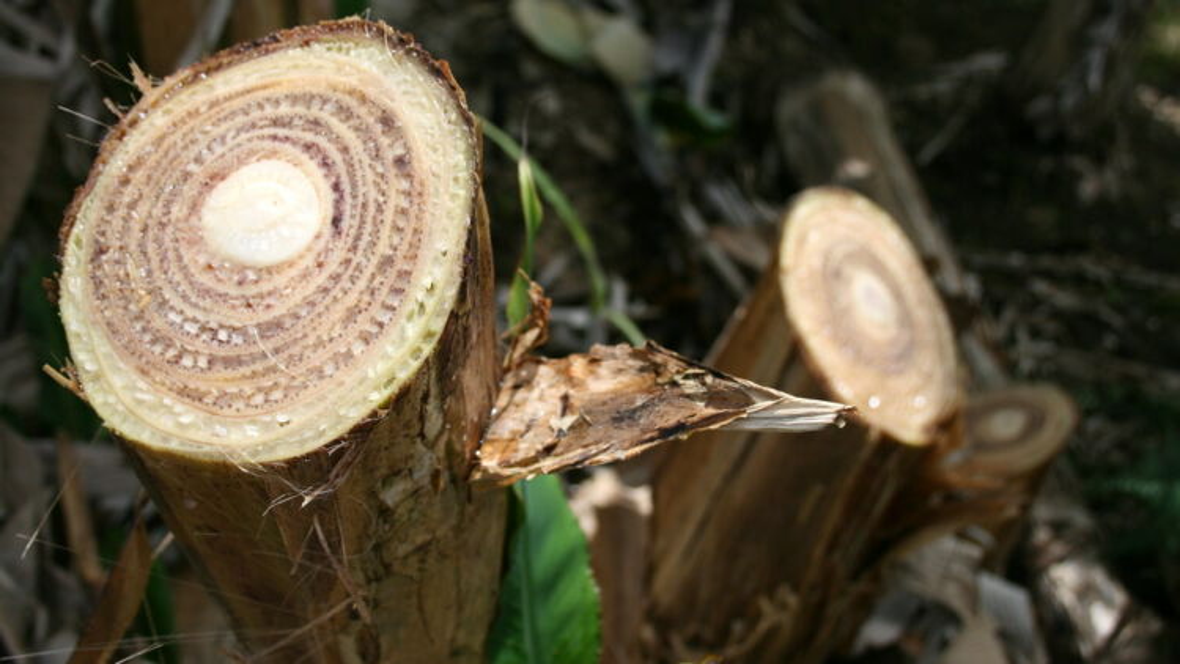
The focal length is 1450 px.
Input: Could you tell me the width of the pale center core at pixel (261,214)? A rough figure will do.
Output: That'd be about 0.04 meters.
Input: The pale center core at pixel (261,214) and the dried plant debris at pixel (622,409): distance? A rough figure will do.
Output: About 0.13 meters apart.
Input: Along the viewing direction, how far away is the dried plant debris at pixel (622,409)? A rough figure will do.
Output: I'd estimate 0.49 meters.
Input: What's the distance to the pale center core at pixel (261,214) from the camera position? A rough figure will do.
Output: Somewhere near 0.46 meters.
